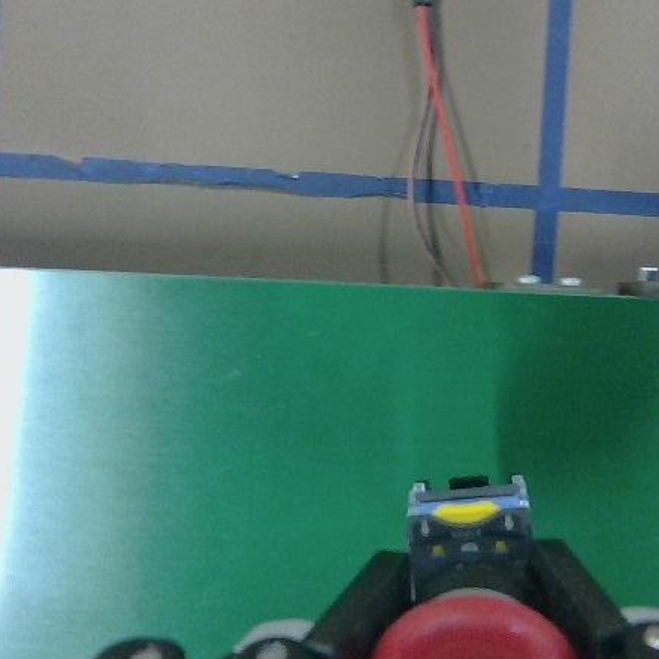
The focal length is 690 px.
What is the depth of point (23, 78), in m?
0.283
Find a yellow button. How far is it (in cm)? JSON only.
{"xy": [459, 514], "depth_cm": 15.0}
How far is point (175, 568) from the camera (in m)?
0.230
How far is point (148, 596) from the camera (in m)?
0.230
